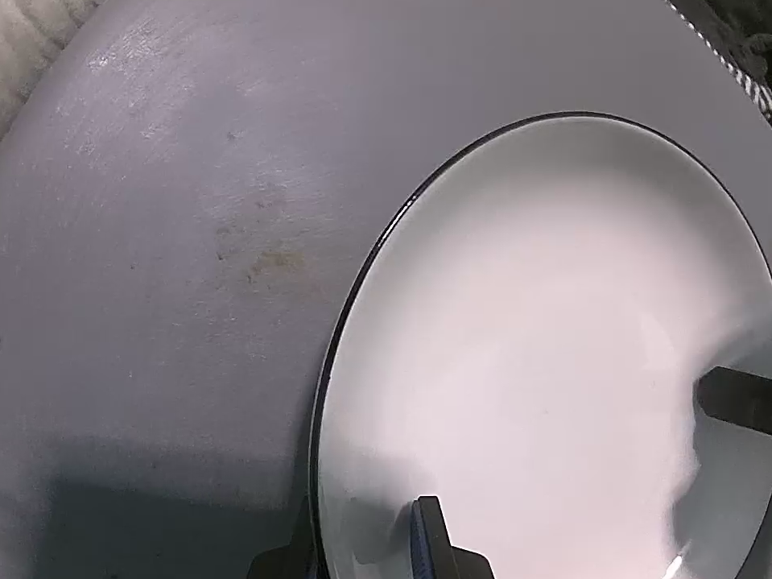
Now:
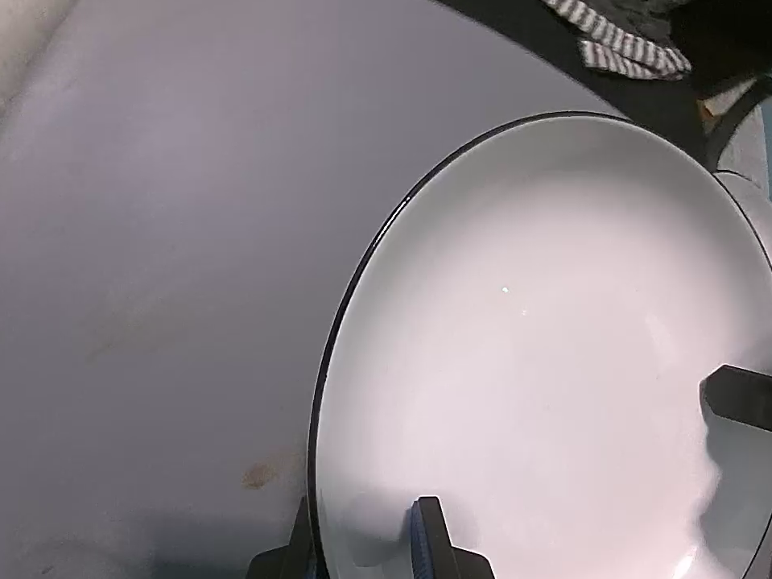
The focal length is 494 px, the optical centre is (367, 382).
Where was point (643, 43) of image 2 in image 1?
[741, 76]
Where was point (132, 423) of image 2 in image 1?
[304, 365]
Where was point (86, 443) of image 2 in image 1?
[227, 384]
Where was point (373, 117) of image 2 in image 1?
[607, 69]
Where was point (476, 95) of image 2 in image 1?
[686, 81]
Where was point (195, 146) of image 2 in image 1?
[430, 32]
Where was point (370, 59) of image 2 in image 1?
[601, 10]
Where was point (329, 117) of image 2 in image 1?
[569, 54]
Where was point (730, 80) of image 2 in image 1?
out of view
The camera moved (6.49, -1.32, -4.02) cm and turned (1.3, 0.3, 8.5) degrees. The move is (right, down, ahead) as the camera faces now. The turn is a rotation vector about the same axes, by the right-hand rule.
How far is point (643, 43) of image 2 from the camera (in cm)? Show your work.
In image 1: (741, 76)
Lens distortion: too large to triangulate
Depth ~ 47.7 cm
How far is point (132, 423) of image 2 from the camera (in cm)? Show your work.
In image 1: (304, 365)
Lens distortion: too large to triangulate
Depth ~ 15.5 cm
